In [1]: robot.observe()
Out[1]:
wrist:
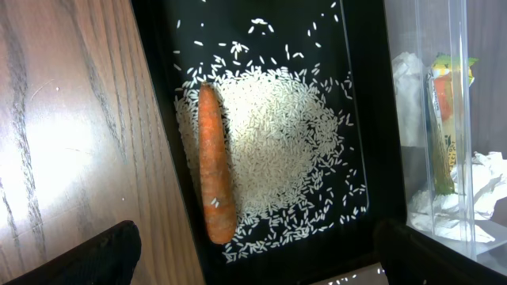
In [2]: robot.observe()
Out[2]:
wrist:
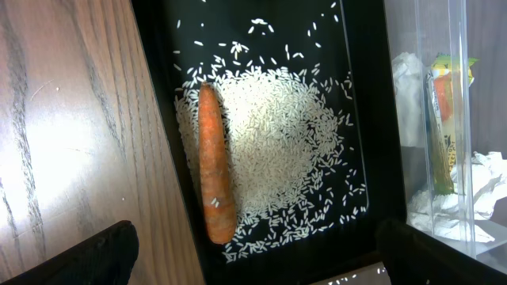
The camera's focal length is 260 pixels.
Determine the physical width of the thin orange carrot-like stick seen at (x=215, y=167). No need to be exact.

2 cm.

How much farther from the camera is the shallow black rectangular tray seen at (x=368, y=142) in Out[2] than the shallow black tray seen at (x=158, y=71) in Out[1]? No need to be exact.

5 cm.

